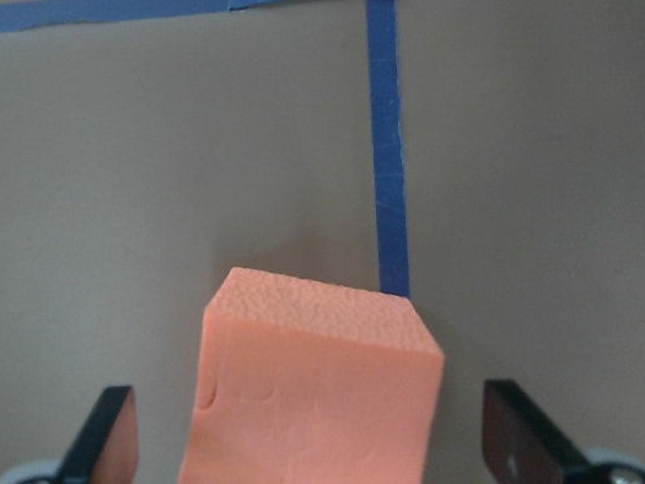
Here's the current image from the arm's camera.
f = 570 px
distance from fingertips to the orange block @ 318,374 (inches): 1.2
